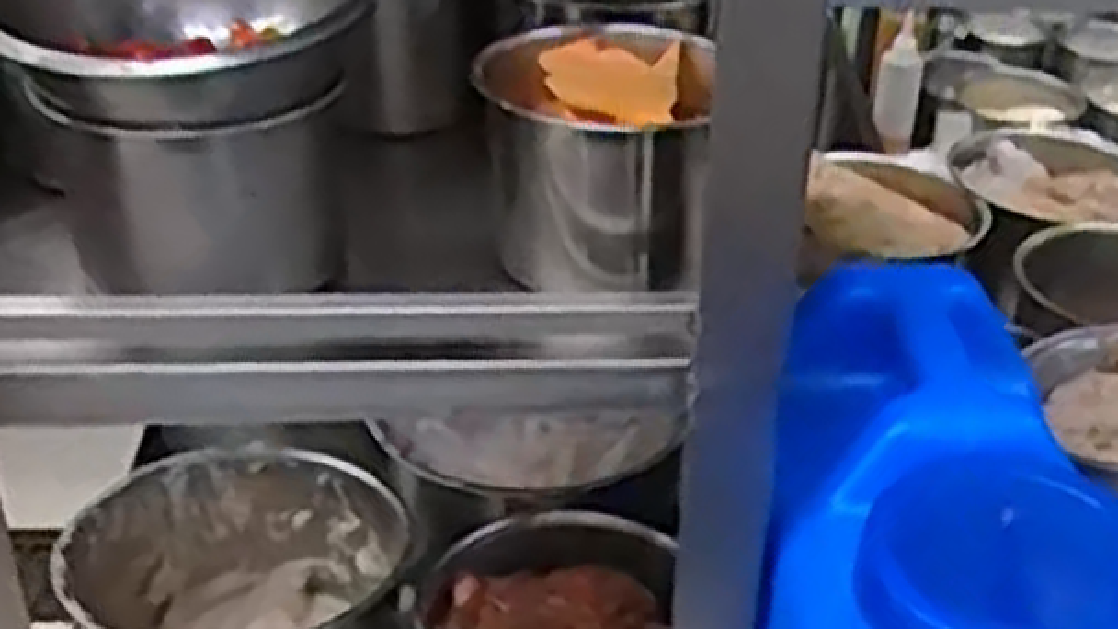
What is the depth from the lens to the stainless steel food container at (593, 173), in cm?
64.1
